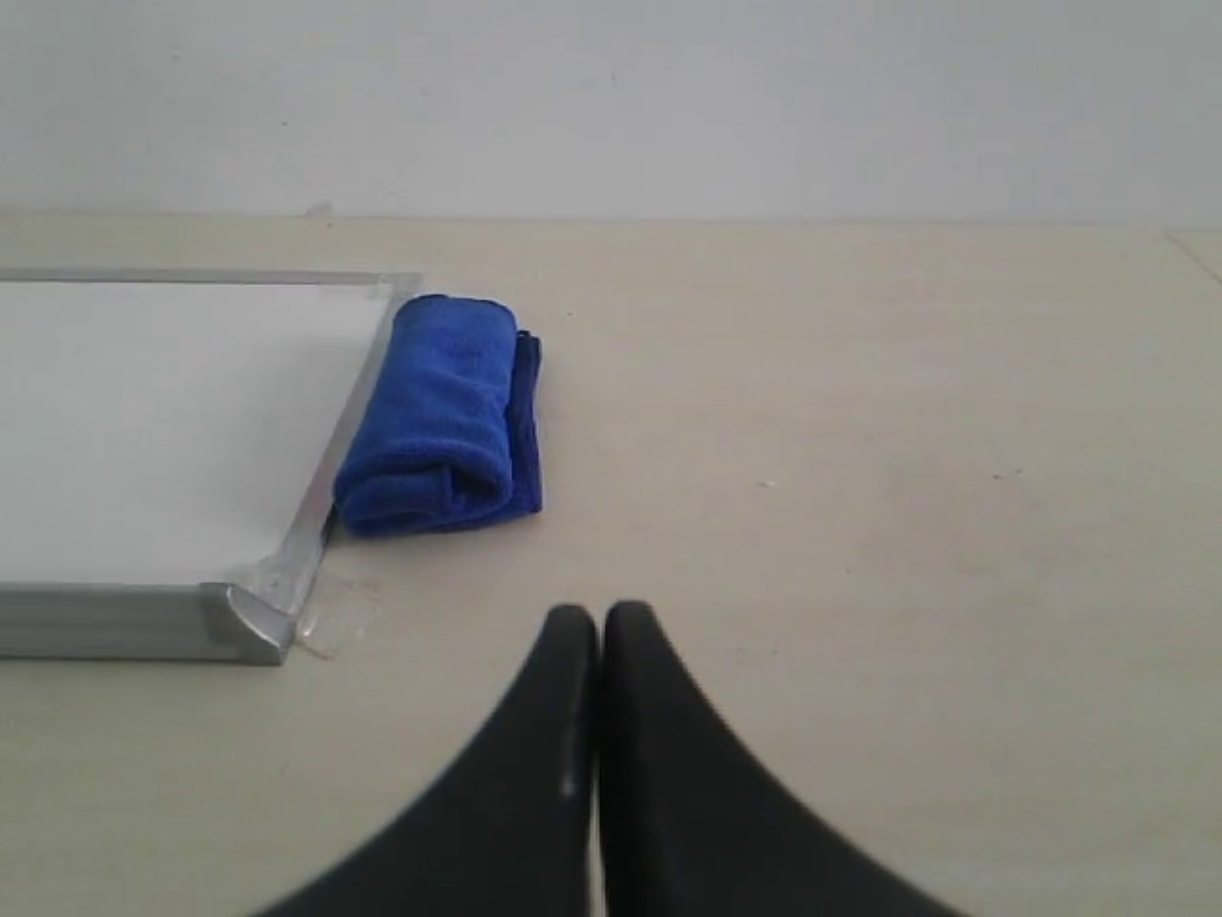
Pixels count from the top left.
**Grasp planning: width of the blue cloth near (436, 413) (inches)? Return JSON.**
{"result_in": 3.1}

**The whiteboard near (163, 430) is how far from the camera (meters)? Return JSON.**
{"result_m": 0.457}

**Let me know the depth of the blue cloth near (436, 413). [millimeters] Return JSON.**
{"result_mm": 406}

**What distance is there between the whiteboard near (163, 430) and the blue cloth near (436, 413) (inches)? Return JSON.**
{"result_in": 5.9}

